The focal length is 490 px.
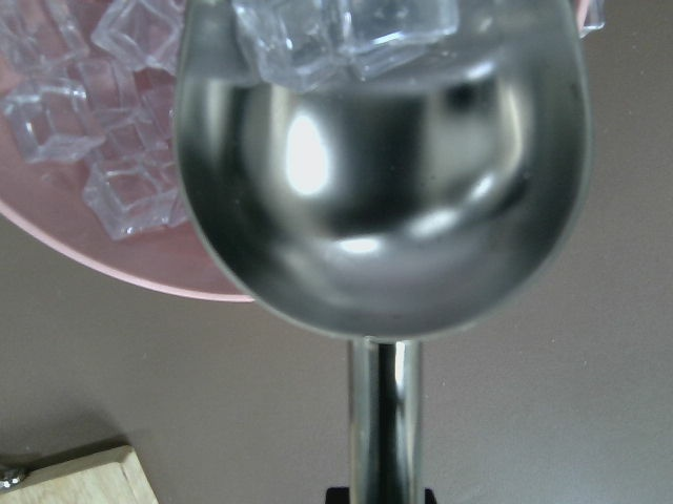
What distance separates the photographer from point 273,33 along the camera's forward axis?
110mm

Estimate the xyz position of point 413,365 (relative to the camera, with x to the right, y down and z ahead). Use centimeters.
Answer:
(1.6, 2.5, 10.5)

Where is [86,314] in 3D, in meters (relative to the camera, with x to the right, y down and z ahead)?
(-0.132, 0.034, 0.256)

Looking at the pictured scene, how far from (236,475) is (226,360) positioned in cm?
7.0

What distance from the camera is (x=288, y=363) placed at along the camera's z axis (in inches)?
10.41

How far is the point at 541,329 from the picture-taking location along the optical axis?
0.867ft

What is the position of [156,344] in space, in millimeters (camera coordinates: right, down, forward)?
(-97, 51, 260)

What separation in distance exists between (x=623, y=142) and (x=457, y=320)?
0.193 metres

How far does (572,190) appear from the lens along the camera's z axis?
0.163 metres

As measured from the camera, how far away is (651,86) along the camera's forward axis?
0.787ft

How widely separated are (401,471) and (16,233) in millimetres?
238

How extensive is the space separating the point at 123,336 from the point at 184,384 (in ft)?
0.136

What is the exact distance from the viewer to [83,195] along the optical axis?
0.178 m

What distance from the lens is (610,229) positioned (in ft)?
0.833

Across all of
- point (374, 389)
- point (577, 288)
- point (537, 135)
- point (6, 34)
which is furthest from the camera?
point (577, 288)

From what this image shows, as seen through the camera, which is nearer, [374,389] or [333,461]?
[374,389]

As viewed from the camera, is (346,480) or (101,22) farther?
(346,480)

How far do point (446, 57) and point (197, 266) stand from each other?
114mm

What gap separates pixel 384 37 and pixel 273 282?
62mm

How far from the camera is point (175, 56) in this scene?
177 mm

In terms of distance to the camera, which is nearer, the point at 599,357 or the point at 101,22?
the point at 101,22

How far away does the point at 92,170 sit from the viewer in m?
0.180

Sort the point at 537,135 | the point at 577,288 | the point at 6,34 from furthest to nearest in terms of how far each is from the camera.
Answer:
the point at 577,288 → the point at 6,34 → the point at 537,135
